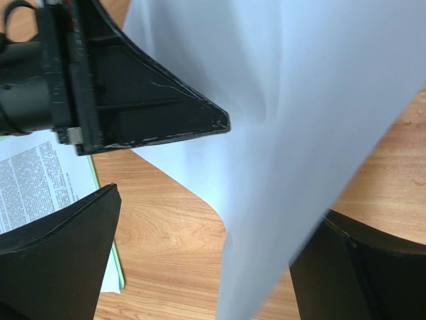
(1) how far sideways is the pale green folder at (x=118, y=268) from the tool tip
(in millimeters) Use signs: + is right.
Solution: -86
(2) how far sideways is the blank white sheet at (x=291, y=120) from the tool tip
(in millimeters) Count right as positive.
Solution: 67
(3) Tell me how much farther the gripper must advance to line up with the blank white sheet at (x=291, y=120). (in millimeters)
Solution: 69
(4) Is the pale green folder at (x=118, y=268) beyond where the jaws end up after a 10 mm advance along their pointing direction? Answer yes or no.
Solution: yes
